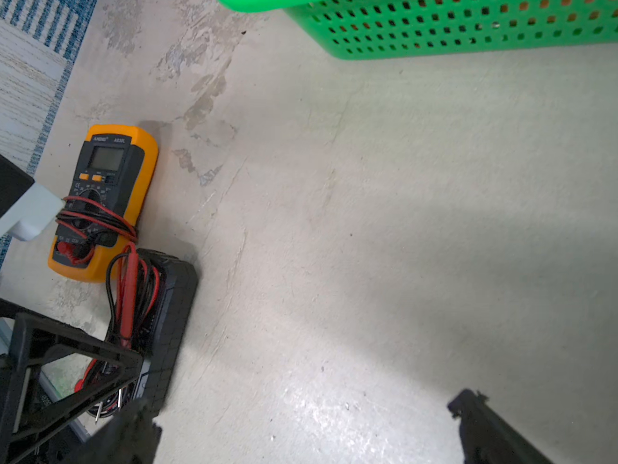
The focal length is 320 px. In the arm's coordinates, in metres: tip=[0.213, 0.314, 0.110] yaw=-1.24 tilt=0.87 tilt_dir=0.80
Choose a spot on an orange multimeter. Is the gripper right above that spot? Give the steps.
Orange multimeter: at (145, 165)
Spot straight below the gripper: (388, 383)
Gap right in the image ~ -0.218 m
Gap up in the image ~ 0.171 m
Image right, in the arm's axes = (cos(yaw), sin(yaw)) = (cos(-1.24), sin(-1.24)) = (0.325, -0.946)
Image up, in the arm's axes = (-sin(yaw), cos(yaw)) = (0.946, 0.325)
Move = gap right * image right + gap up * image up = -0.218 * (0.325, -0.946) + 0.171 * (0.946, 0.325) = (0.091, 0.262) m
New position = tip + move = (0.213, 0.314) + (0.091, 0.262) = (0.304, 0.576) m
Distance to move = sqrt(0.091**2 + 0.262**2) = 0.277 m
Lined up (within 0.02 m)? 0.277 >= 0.02, so no
